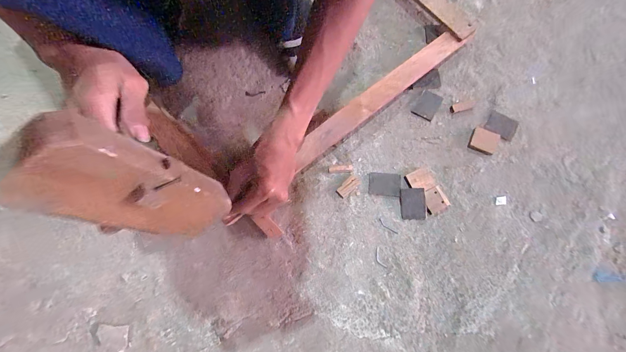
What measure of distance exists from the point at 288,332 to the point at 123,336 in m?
0.232

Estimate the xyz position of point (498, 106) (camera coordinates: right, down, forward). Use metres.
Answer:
(0.310, -0.116, 0.460)

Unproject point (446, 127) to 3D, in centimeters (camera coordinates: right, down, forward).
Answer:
(22.3, -8.0, 45.7)

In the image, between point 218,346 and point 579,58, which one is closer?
point 218,346

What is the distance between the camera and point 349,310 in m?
0.393

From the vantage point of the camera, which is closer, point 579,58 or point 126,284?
point 126,284

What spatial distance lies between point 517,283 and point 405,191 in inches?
7.90

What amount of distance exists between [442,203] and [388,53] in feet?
0.914

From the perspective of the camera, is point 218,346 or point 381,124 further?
point 381,124

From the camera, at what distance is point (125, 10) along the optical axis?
409 mm

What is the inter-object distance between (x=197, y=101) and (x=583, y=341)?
2.214 ft

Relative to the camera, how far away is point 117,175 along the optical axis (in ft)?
0.685

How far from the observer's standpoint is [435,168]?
0.440 m

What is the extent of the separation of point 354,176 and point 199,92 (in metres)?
0.296

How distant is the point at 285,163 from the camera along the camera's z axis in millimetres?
369

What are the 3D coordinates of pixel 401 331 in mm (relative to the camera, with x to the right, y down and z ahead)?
(124, 220, 388)

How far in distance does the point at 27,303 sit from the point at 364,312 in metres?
0.480

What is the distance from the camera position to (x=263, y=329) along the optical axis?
15.25 inches

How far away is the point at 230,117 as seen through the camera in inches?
17.97

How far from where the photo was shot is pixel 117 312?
1.294 feet

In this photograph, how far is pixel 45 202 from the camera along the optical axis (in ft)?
0.642
